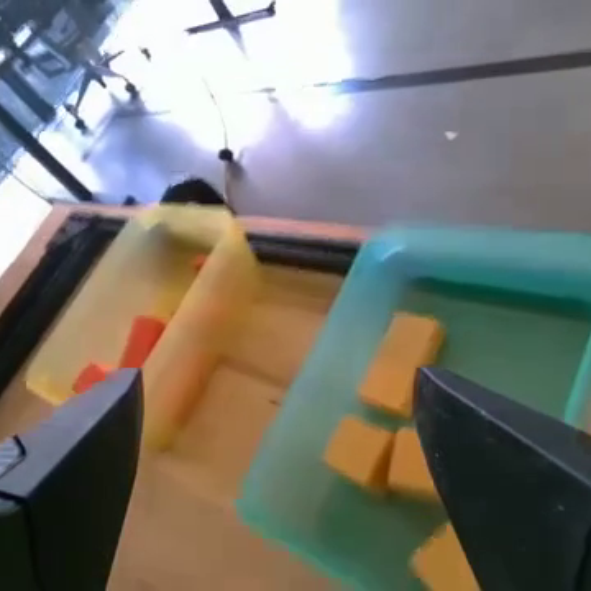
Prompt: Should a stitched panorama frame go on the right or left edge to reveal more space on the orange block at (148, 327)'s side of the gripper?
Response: Left.

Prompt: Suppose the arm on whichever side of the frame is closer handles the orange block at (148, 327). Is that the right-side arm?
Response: No.

